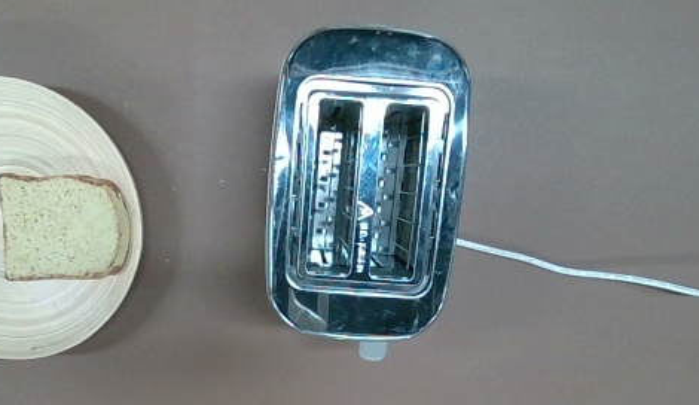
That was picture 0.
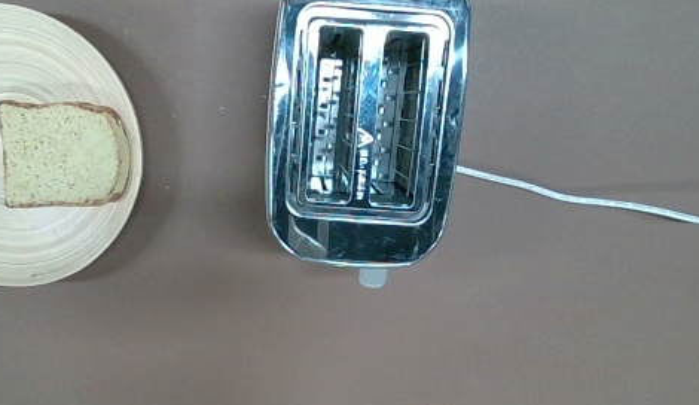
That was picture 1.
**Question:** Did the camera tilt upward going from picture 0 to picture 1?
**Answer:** no

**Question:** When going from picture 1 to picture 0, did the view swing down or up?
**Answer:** up

